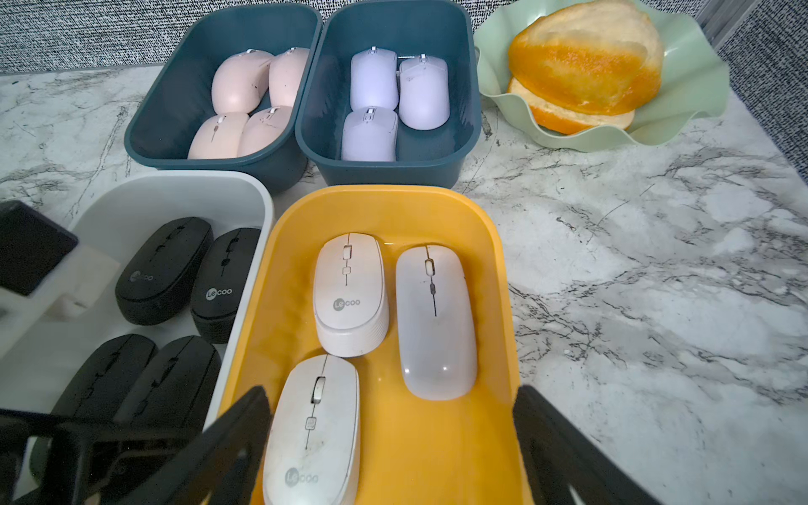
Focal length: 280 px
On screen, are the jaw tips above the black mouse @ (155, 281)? no
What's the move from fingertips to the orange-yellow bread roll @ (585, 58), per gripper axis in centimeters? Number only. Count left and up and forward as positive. (-17.0, +11.5, +23.8)
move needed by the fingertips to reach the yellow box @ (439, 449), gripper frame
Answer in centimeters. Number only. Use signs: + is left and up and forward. (-3.0, -11.8, +5.5)
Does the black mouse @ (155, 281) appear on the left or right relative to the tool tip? left
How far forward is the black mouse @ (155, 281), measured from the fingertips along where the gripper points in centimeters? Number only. 13.3
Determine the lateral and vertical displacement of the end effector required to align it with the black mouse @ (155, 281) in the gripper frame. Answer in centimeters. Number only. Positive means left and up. (+19.9, -4.1)
